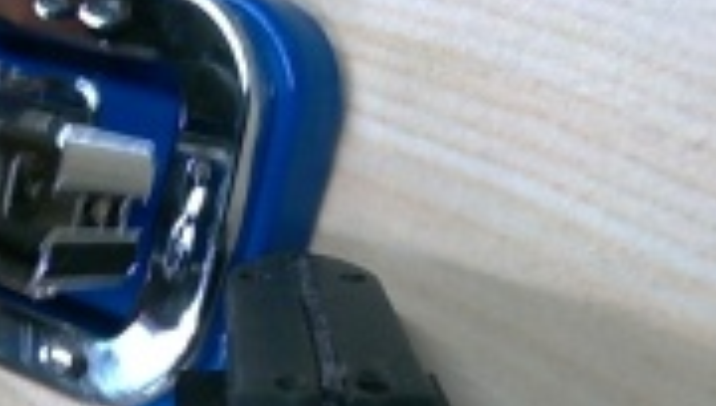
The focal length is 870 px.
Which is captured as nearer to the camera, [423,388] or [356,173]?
[423,388]

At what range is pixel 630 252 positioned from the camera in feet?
0.317

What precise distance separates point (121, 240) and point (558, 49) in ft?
0.180

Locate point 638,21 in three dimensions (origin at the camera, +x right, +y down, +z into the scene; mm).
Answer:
(29, -19, 100)

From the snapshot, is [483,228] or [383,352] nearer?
[383,352]

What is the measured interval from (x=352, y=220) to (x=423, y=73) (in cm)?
2.0

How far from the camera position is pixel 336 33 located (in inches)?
4.57

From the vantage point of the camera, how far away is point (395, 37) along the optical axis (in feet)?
0.368

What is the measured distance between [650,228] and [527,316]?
0.052 feet

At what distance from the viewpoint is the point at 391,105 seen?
0.111 meters

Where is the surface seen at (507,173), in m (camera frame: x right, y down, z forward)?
(0.017, -0.003, 0.104)

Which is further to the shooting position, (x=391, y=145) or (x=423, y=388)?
(x=391, y=145)

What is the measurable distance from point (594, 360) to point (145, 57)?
61mm

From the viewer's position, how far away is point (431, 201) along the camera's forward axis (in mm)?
107

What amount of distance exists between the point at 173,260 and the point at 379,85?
0.035 metres

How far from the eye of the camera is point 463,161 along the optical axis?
10.6 centimetres

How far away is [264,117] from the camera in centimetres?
10.6

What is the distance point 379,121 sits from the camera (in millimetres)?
112

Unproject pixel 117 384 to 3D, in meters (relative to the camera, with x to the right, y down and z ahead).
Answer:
(-0.030, 0.023, 0.105)

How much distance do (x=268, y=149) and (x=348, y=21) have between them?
0.021 metres

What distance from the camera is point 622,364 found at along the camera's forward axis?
95mm
